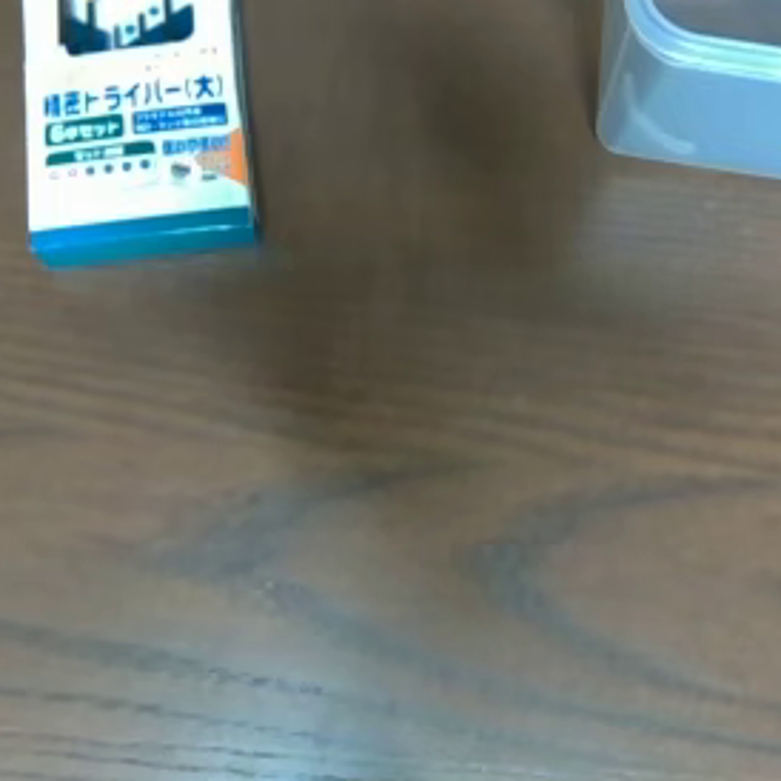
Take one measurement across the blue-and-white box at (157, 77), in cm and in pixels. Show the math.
Real span ≈ 7.7 cm
Opposite edges: (26, 88), (241, 70)
Span in pixels = √((241 - 26)² + (88 - 70)²) = 216 px
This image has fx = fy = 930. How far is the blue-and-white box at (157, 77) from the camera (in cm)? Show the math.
Depth = focal length × real span / span in pixels = 930 × 7.7 / 216 = 33.2 cm
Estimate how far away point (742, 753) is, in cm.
29.6
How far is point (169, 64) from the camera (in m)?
0.326
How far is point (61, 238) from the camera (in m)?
0.314
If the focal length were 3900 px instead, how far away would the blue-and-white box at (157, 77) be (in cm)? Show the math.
Depth = focal length × real span / span in pixels = 3900 × 7.7 / 216 = 139.0 cm
